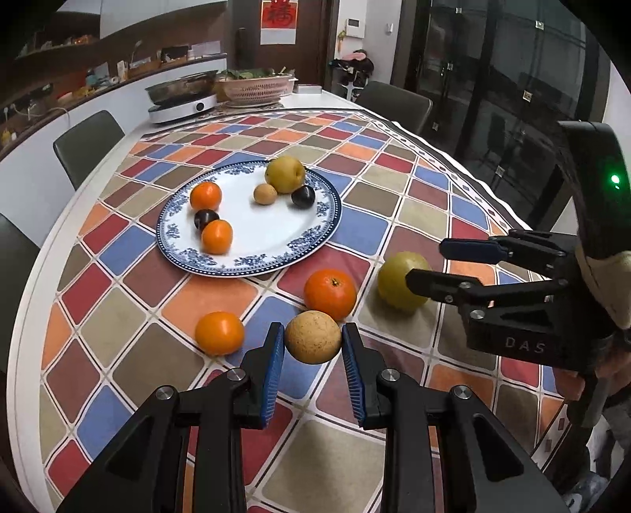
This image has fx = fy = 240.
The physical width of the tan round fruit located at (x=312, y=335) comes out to 0.026 meters.
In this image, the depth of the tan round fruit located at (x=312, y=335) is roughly 0.105 meters.
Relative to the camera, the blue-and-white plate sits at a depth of 0.247 meters.
